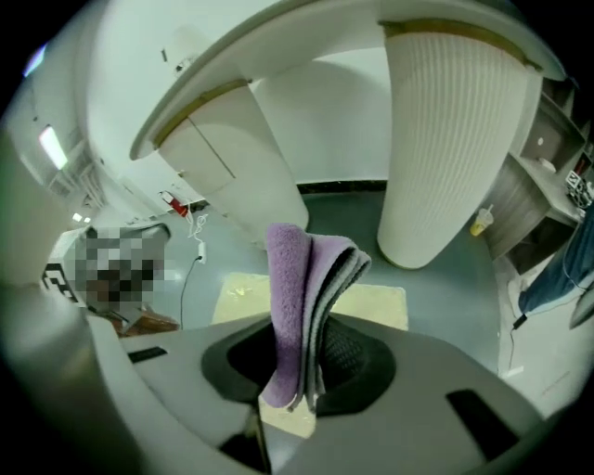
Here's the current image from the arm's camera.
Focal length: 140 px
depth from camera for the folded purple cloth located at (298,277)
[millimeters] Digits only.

77

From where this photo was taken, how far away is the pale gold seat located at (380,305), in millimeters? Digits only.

163

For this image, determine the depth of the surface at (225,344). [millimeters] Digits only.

51

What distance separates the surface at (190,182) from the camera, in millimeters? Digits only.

379

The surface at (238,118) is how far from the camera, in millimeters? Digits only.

302

